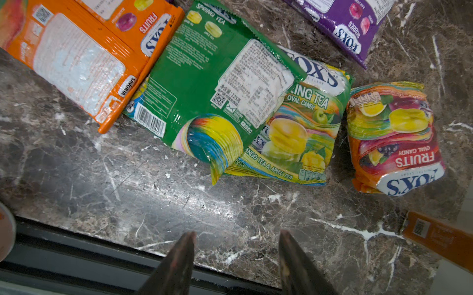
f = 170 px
**Question:** Tell me whether the orange packet seen at (431, 232) is left or right of the end effector. Tell me briefly.
**Answer:** Easy: right.

**Question:** Tell me whether the green packet seen at (206, 100) is left or right of the end effector. Tell me briefly.
**Answer:** Easy: left.

**Question:** Tell me whether the red-yellow packet seen at (396, 158) is left or right of the end effector. Tell me briefly.
**Answer:** Easy: right.

